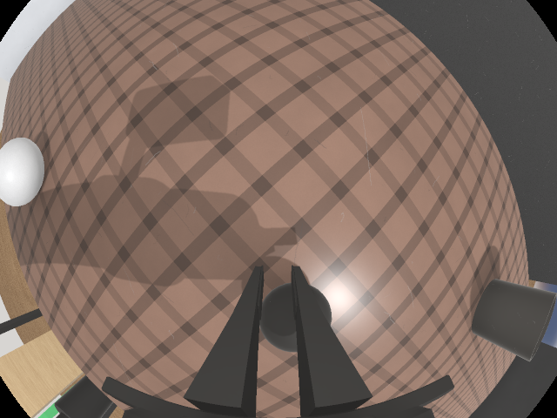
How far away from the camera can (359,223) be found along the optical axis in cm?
12.2

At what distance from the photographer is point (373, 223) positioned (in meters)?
0.122

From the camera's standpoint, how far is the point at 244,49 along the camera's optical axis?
12.1 cm

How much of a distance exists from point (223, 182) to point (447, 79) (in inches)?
10.23

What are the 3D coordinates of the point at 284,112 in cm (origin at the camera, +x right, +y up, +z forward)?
(0.4, 6.2, 12.1)

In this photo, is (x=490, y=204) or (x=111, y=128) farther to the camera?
(x=490, y=204)

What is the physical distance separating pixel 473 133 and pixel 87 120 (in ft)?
1.265

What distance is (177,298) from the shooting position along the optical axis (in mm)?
112

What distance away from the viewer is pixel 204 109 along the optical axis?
0.117m

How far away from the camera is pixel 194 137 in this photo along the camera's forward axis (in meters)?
0.116

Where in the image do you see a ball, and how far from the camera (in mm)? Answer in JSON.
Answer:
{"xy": [282, 316], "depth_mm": 82}

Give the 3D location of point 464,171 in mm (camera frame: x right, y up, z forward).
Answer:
(176, 36, 132)

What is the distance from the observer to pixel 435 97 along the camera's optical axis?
13.2cm

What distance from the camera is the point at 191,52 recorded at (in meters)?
0.118

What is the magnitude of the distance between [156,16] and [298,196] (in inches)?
9.77

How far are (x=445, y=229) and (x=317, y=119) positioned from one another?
0.446 feet
